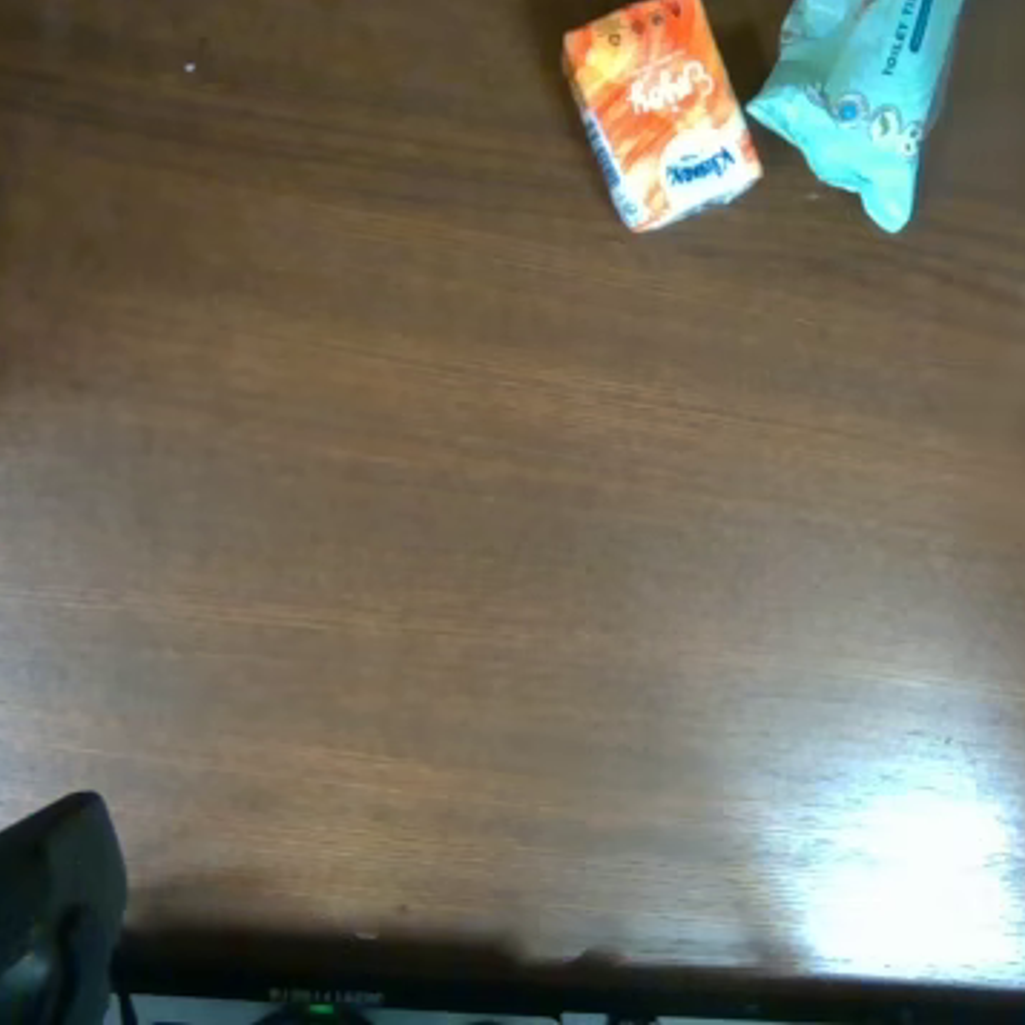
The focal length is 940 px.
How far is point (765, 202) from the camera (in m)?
0.38
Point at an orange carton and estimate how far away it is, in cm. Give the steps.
Pixel: (647, 73)
Edge pixels: (589, 137), (729, 84)
Span in pixels = √((729 − 589)² + (137 − 84)²) = 150 px
Physical span ≈ 5.5 cm
Distance = focal length × physical span ÷ span in pixels = 940 × 5.5 ÷ 150 = 34.5 cm
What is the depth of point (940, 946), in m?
0.44
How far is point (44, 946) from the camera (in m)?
0.08
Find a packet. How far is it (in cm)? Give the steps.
Pixel: (851, 96)
Edge pixels: (773, 73), (934, 114)
Span in pixels = √((934 − 773)² + (114 − 73)²) = 166 px
Physical span ≈ 6.2 cm
Distance = focal length × physical span ÷ span in pixels = 940 × 6.2 ÷ 166 = 35.1 cm
